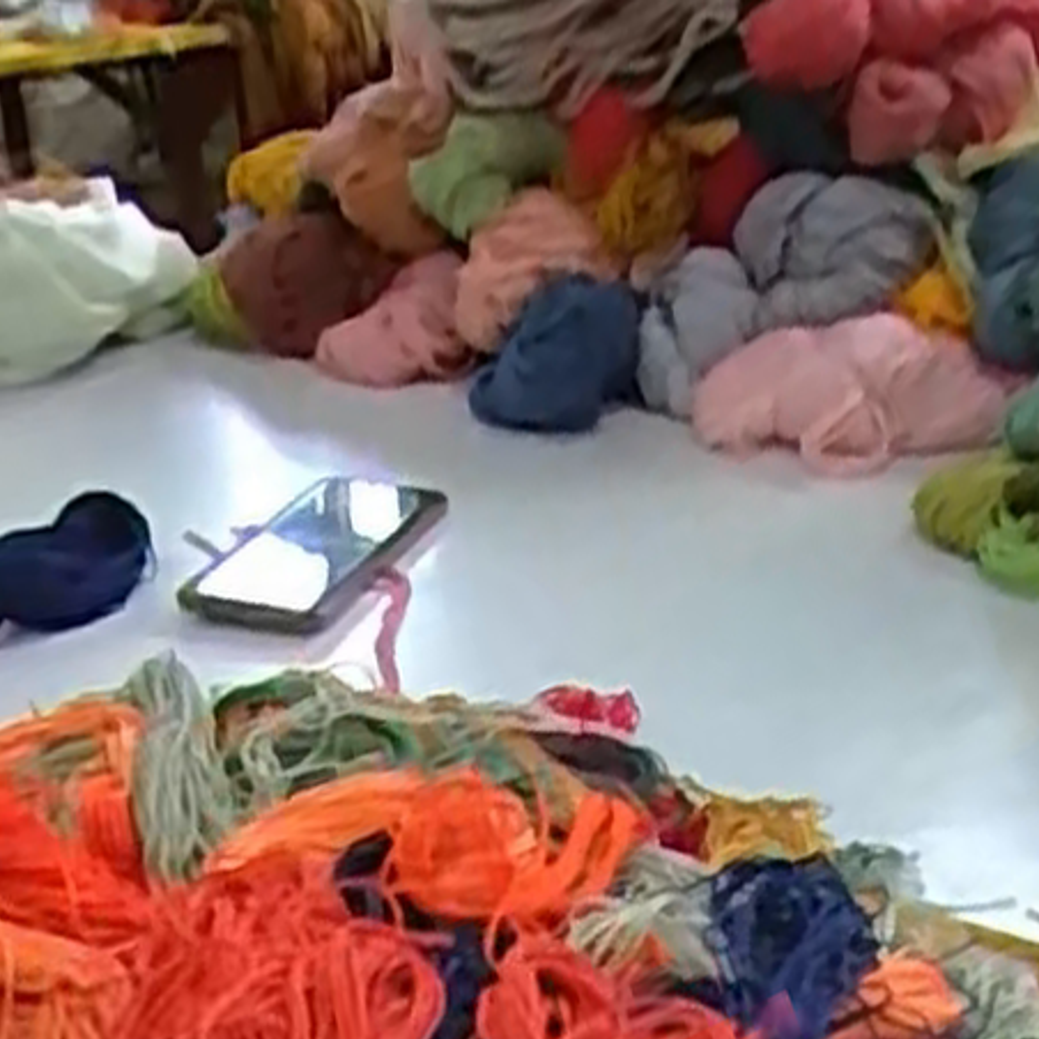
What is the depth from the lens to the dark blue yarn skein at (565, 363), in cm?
101.0
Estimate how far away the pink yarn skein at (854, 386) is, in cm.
95.5
